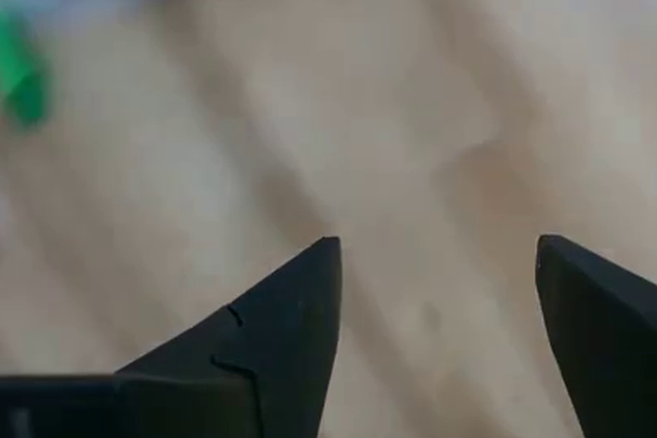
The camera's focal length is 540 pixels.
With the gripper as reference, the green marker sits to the left.
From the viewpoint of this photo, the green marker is 202 millimeters away.
